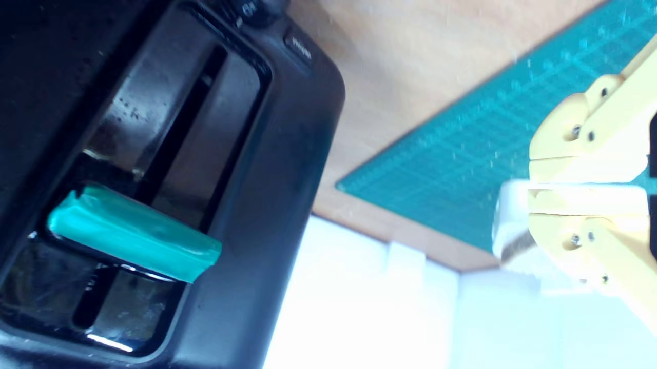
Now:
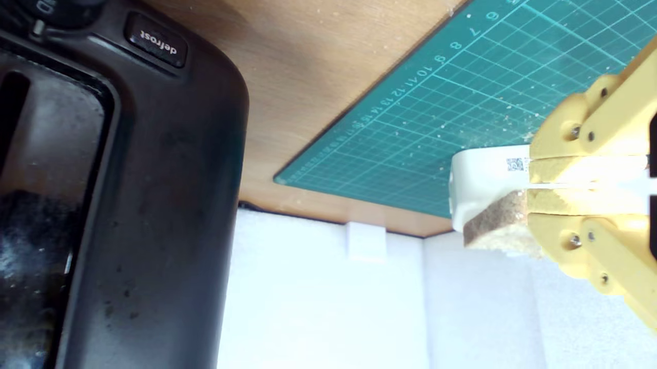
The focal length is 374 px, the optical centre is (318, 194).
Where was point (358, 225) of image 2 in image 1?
[400, 245]
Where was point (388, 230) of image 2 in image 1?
[427, 257]
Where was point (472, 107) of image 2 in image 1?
[523, 141]
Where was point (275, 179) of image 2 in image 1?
[336, 185]
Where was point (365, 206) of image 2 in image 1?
[411, 226]
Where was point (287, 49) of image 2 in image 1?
[379, 70]
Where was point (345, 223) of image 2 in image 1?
[388, 242]
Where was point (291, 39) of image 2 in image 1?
[385, 63]
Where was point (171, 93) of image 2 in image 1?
[302, 84]
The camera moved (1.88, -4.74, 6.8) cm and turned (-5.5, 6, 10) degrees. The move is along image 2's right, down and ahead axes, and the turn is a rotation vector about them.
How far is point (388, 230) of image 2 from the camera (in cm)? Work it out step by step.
In image 1: (427, 257)
Lens distortion: small
Without the rotation = (427, 257) rotated by (5.5, -6, -10) degrees = (391, 204)
Shift in y = 204 - 230 = -26 px
Pixels from centre = 204 - 194 = 10 px
Depth = (focal length × move down - pixels from centre × move ahead) / shift = (374 × (-4.74) - 10 × 6.8) / (-26) = (-1772.76 - 68) / (-26) = -1840.76 / (-26) = 70.8 cm
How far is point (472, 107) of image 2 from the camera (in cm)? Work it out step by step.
In image 1: (523, 141)
Lens distortion: small
Without the rotation = (523, 141) rotated by (5.5, -6, -10) degrees = (464, 77)
Shift in y = 77 - 107 = -30 px
Pixels from centre = 77 - 194 = -117 px
Depth = (focal length × move down - pixels from centre × move ahead) / shift = (374 × (-4.74) - (-117) × 6.8) / (-30) = (-1772.76 - (-795.6)) / (-30) = -977.16 / (-30) = 32.6 cm
